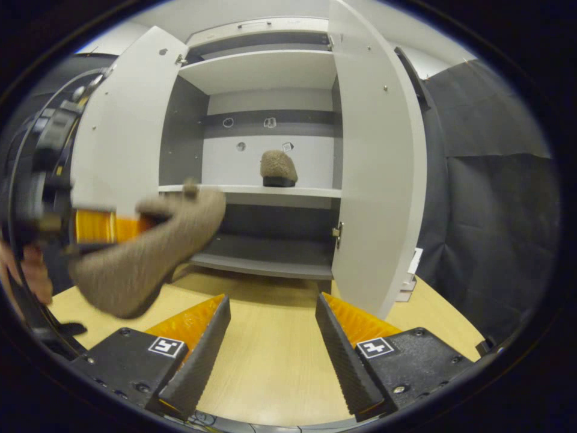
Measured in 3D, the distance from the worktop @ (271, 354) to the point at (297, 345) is 0.057 m.
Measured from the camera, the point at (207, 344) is 0.075 m away.
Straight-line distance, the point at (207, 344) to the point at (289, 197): 0.611 m.
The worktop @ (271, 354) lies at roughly 0.274 m from the camera.
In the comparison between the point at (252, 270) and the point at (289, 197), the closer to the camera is the point at (252, 270).
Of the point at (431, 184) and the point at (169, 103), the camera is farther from the point at (431, 184).
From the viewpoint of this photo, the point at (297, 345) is 0.302 m away.
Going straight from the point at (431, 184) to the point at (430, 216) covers 0.194 m.
